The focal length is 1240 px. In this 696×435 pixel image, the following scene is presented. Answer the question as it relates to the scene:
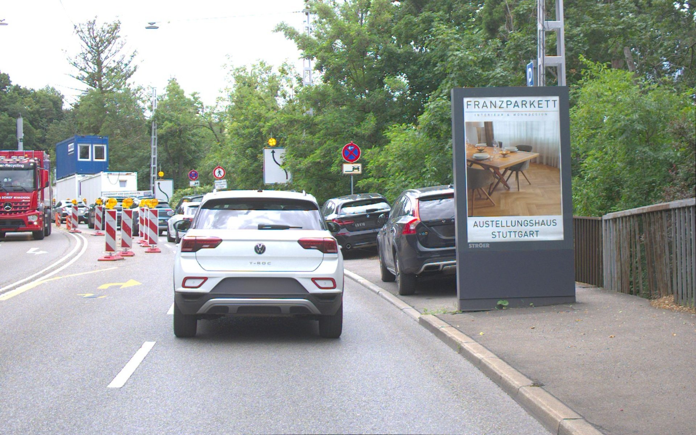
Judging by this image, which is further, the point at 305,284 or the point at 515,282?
the point at 515,282

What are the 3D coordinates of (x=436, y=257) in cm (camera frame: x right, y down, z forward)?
(128, 62, 1744)

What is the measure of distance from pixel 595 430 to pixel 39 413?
3.84 m

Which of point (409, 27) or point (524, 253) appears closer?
point (524, 253)

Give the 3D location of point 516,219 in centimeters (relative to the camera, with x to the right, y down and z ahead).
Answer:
(201, 8, 1470)

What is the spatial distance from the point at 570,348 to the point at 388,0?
34462 mm

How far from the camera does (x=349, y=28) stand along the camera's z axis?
4506 centimetres

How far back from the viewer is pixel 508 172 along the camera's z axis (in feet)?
48.1

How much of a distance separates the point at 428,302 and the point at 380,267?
7232 millimetres

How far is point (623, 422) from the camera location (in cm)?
771

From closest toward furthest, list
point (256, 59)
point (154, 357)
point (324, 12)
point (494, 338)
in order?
point (154, 357) → point (494, 338) → point (324, 12) → point (256, 59)

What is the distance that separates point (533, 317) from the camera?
1385 cm

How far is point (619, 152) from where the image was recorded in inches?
880

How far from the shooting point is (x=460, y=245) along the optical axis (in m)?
17.5

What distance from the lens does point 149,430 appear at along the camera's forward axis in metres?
8.05

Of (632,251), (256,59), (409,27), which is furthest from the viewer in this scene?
(256,59)

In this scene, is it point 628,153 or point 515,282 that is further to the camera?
point 628,153

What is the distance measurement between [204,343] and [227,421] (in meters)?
4.22

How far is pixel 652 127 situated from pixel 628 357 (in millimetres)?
12248

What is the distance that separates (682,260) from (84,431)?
8445mm

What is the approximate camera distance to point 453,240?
17.5 metres

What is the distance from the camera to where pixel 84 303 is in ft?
56.6

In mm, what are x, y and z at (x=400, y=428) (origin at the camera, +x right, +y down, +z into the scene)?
(360, 1404, 8155)
